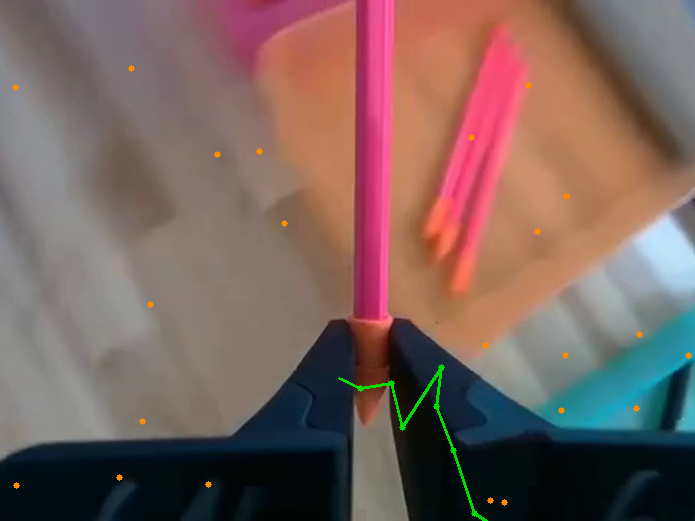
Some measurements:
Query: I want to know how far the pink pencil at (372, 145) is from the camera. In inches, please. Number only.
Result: 3.9
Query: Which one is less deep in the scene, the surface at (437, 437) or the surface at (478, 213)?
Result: surface at (437, 437)
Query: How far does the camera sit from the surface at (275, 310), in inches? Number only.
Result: 10.7
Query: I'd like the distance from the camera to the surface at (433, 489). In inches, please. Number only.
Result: 2.9
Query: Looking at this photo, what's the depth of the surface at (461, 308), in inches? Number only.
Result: 11.7
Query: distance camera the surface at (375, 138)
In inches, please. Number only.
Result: 3.9
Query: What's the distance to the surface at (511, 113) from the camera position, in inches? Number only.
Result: 12.9
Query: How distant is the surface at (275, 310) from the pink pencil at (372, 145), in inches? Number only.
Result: 7.4
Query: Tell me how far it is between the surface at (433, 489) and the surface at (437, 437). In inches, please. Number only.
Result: 0.4
